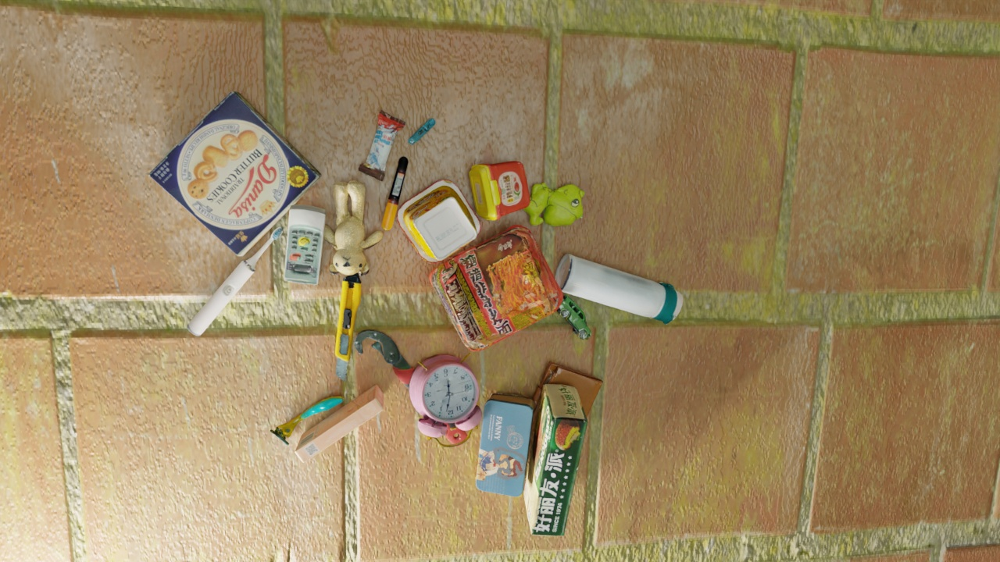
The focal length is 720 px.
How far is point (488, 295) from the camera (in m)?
1.16
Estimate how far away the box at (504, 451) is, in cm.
125.2
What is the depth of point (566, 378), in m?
1.27
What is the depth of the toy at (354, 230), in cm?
114.4
